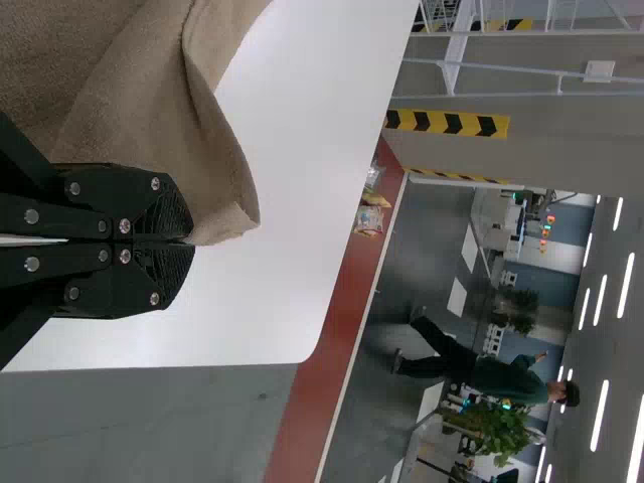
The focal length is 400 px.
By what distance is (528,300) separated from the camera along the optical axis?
13.18 metres

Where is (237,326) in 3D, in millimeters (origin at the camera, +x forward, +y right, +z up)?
(431, -96, -95)

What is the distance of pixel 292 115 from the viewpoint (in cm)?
44.3

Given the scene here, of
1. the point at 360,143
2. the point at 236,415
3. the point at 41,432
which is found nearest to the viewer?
the point at 360,143

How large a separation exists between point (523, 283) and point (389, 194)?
1202.9 cm

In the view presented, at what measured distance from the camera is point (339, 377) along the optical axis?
9.685ft

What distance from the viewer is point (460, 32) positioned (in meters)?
1.91

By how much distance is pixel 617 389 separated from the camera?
6390mm

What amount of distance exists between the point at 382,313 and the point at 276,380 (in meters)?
1.58

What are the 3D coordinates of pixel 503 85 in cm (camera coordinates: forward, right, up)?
(225.0, 101.2, 88.4)

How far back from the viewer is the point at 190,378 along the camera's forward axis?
1.56 meters

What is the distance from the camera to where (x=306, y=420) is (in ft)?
8.47

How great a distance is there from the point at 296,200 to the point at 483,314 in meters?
12.46

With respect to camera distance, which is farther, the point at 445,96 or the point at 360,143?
the point at 445,96

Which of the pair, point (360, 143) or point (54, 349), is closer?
point (54, 349)

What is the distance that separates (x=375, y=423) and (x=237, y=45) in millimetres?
4355

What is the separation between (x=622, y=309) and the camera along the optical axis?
7192 mm
